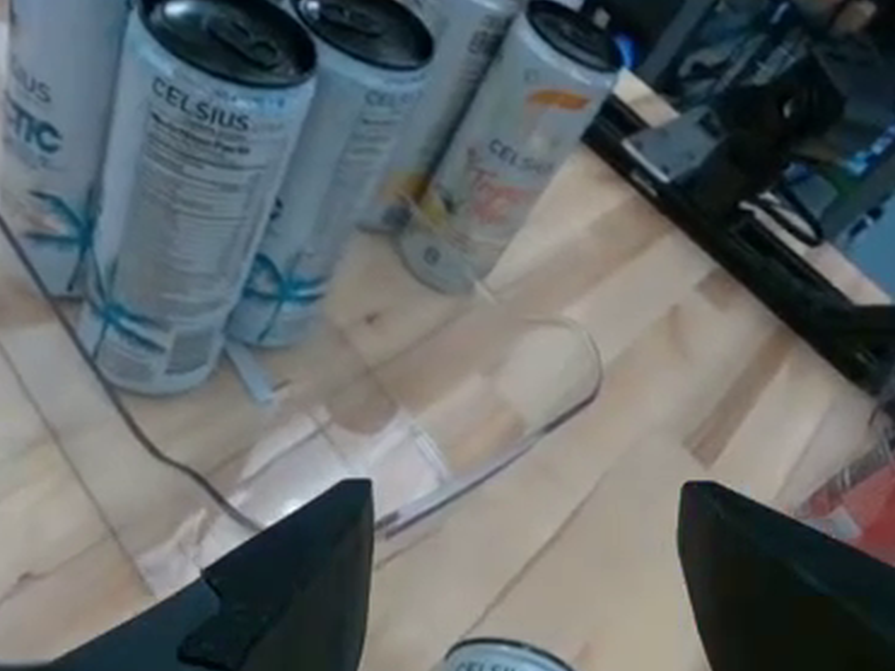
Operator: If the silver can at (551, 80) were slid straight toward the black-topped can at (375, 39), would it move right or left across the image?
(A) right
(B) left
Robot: (B) left
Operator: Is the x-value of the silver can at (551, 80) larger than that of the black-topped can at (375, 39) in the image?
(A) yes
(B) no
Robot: (A) yes
